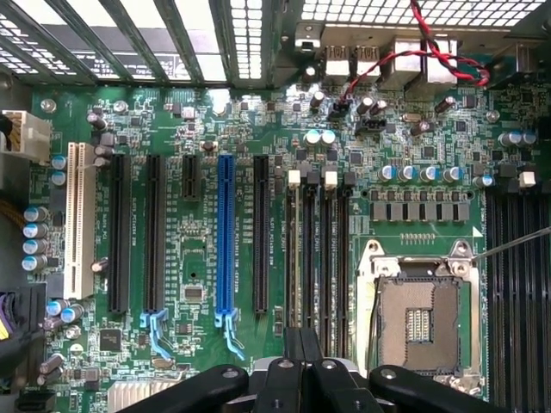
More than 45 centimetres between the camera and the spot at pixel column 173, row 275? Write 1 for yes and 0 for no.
0
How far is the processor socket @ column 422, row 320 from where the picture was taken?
20.5 centimetres from the camera.
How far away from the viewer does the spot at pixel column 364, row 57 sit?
About 19.4 centimetres.
